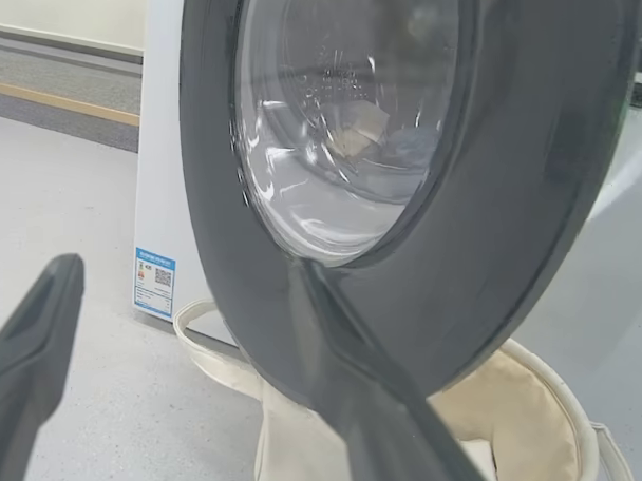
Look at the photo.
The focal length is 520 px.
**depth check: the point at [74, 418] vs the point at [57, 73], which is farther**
In terms of distance to the camera, between the point at [74, 418] and the point at [57, 73] the larger belongs to the point at [57, 73].

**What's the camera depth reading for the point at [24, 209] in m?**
The point at [24, 209] lies at roughly 1.04 m from the camera.

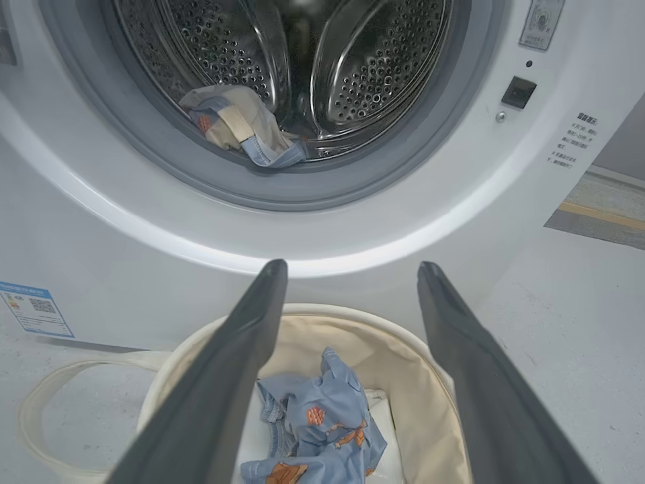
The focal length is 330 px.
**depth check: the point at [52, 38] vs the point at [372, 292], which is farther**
In terms of distance to the camera, between the point at [52, 38] and the point at [372, 292] the larger belongs to the point at [372, 292].

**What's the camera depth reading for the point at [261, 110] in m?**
The point at [261, 110] lies at roughly 0.36 m from the camera.

